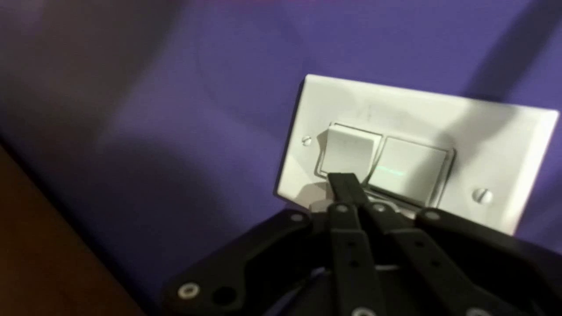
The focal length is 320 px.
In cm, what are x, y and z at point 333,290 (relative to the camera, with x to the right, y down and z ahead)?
(1.3, 3.2, 8.0)

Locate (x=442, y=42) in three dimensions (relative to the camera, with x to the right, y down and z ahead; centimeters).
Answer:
(7.3, -5.4, 14.9)

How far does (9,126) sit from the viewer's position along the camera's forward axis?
650mm

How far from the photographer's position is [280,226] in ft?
0.38

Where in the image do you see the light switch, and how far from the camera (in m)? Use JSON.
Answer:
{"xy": [478, 145], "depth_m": 0.134}

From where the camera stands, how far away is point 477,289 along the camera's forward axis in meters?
0.08

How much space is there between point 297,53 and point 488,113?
4.37 inches

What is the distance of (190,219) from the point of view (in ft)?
0.89

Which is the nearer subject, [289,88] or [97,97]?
[289,88]

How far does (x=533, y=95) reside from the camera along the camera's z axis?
0.419 feet

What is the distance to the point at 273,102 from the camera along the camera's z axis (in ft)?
0.69

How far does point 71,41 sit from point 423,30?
46.6 cm

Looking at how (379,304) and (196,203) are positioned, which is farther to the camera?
(196,203)

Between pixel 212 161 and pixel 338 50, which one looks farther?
pixel 212 161

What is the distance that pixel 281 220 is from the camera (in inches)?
4.67

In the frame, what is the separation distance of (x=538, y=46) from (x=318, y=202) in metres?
0.11

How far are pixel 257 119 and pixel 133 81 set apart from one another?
185mm

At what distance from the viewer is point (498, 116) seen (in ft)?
0.43
